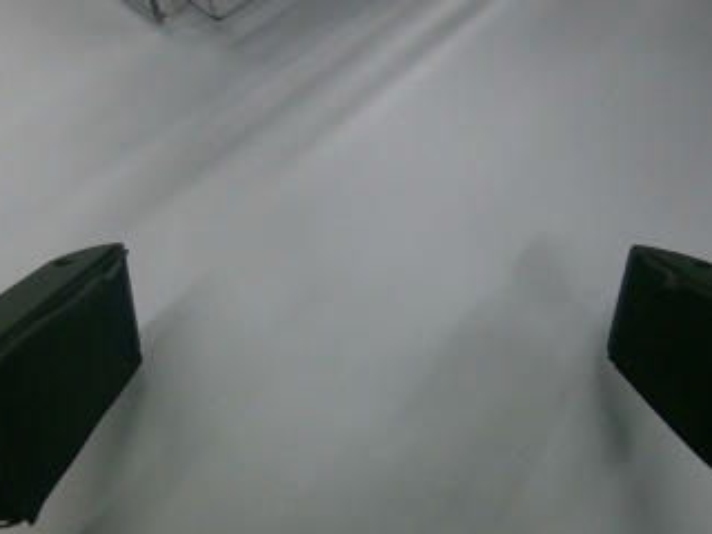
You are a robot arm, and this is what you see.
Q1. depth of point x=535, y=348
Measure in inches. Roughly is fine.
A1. 4

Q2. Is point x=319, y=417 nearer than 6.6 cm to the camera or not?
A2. No.

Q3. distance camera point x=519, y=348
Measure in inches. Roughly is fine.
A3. 4

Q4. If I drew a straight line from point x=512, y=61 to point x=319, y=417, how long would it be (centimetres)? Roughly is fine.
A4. 12

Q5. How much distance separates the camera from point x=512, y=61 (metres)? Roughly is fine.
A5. 0.14

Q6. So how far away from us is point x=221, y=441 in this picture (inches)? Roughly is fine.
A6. 4

